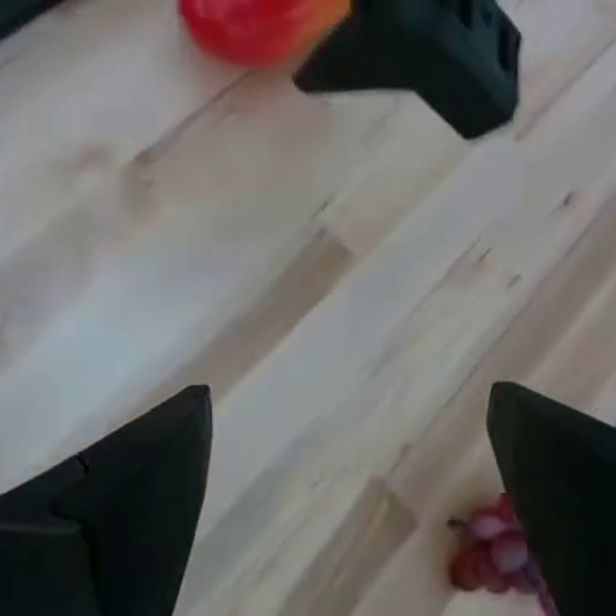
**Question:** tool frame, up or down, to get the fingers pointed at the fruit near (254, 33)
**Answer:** up

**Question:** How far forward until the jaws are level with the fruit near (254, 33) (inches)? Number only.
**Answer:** 9.4

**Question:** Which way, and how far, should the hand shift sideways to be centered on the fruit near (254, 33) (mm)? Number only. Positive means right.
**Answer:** -36

